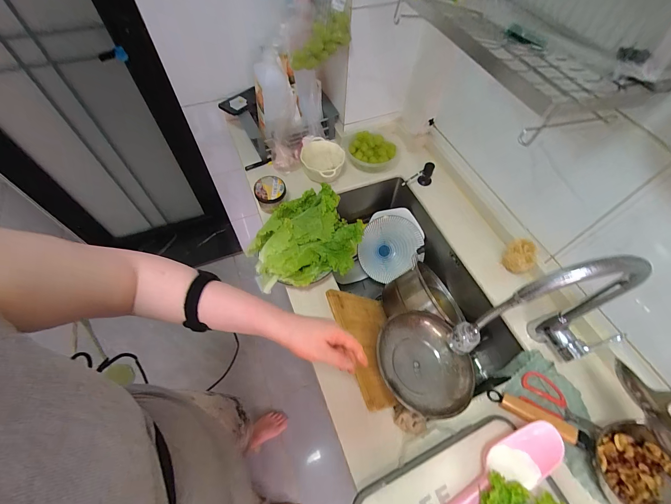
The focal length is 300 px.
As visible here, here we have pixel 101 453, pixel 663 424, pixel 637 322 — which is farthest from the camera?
pixel 637 322

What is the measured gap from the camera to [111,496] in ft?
0.728

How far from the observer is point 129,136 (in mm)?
1197

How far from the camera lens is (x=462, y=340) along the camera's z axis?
1.868 feet

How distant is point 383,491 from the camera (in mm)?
514

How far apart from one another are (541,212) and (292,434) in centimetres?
125.7

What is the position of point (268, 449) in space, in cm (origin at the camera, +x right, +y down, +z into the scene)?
(-27.9, 82.6, 125.7)

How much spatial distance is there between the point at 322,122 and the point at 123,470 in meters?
0.915

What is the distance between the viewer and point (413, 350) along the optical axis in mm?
690

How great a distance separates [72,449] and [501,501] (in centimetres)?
56.8

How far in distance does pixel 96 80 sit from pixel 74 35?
0.134 meters

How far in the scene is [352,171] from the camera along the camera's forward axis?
3.031 feet

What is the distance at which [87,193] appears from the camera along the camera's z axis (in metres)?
1.339

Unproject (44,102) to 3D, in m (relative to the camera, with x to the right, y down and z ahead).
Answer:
(-0.940, -0.484, 0.971)

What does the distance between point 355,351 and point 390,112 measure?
2.613 ft

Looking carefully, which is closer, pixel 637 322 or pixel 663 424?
pixel 663 424

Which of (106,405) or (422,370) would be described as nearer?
(106,405)

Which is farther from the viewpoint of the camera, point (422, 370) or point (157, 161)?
point (157, 161)

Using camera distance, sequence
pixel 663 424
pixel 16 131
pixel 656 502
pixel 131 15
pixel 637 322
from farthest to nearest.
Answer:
pixel 16 131, pixel 131 15, pixel 637 322, pixel 656 502, pixel 663 424

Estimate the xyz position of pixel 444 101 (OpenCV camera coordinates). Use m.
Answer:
(0.324, -0.447, 0.895)

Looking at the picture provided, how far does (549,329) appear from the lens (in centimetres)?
63.0

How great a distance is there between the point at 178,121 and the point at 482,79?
95.3 centimetres

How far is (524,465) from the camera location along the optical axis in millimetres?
502
